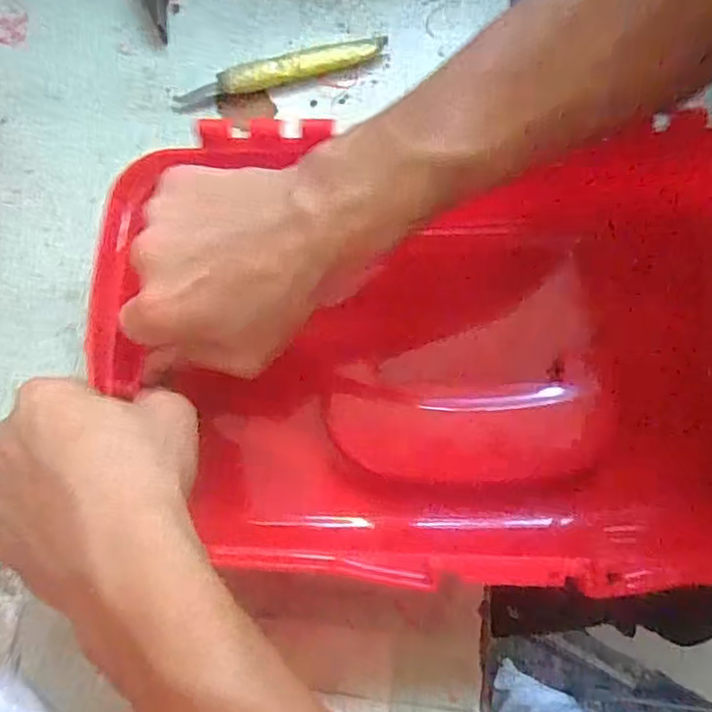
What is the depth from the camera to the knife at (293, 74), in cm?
41.4
